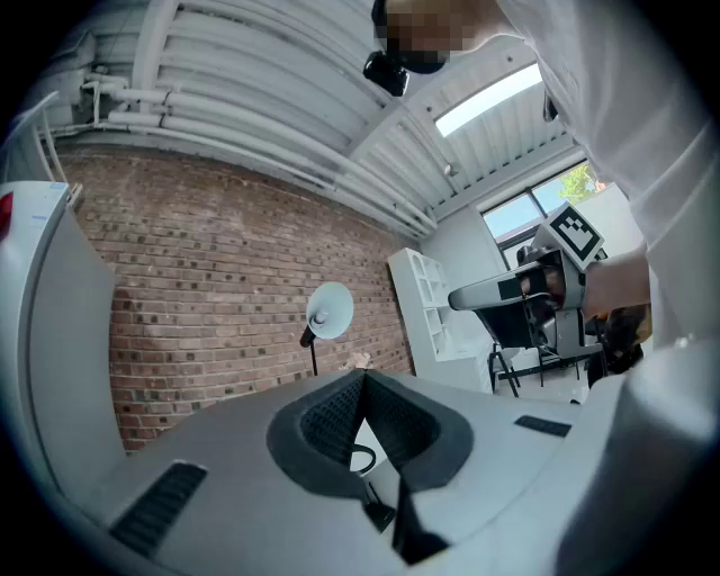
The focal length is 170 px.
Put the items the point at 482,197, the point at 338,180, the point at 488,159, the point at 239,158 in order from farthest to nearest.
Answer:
1. the point at 482,197
2. the point at 488,159
3. the point at 338,180
4. the point at 239,158

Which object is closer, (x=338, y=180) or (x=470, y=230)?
(x=338, y=180)

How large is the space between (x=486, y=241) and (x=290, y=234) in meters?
2.620

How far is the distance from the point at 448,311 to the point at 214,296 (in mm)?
2543

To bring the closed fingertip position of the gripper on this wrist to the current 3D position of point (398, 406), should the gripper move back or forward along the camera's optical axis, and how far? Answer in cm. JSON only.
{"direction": "back", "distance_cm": 3.4}

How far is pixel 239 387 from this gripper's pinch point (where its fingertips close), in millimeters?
947

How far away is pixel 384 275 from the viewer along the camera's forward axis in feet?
6.090

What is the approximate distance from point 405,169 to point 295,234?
66.30 inches

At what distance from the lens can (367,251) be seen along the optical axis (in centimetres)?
179.1

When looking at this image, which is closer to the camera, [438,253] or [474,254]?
[474,254]

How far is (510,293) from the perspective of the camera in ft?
0.450

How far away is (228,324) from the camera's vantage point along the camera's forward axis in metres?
0.744

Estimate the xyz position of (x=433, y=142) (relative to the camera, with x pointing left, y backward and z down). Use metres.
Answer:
(-0.846, -1.546, -1.691)

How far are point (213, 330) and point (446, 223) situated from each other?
3.189 meters

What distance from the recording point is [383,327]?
1535 millimetres

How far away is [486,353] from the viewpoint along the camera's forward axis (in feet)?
4.714

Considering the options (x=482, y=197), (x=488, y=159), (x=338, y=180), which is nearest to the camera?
(x=338, y=180)

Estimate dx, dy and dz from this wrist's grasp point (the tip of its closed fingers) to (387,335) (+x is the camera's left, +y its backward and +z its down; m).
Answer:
(-0.237, -1.430, 0.406)

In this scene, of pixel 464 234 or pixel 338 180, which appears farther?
pixel 464 234

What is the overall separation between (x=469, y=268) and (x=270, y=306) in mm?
2615

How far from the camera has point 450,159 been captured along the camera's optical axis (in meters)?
1.801

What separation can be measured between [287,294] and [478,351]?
160.6 centimetres

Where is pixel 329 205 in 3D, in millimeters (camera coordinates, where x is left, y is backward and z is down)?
(330, -1632, -836)

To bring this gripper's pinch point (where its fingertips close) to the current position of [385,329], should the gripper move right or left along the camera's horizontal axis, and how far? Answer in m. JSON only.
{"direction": "right", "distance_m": 0.217}

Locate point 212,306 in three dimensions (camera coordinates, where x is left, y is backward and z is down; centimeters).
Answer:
(76.6, -70.7, 10.3)

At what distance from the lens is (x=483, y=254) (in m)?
2.207

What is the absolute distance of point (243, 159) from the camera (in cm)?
102.4
